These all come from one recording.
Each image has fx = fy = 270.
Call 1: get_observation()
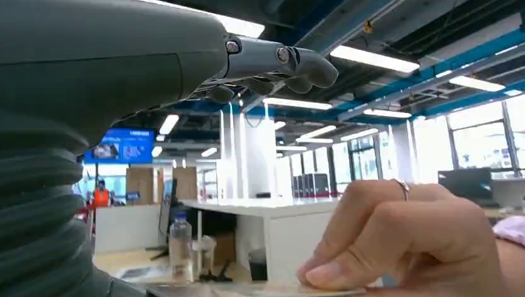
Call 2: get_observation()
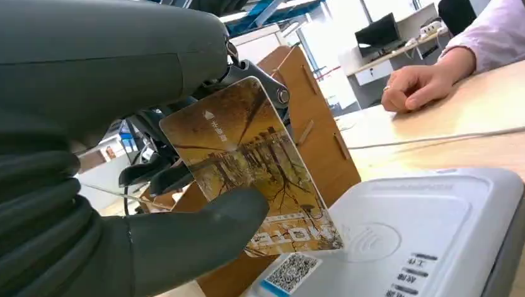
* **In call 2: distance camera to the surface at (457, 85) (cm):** 39.4
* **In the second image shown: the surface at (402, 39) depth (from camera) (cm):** 235.4
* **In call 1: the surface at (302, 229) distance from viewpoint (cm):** 40.3
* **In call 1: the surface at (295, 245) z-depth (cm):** 39.6
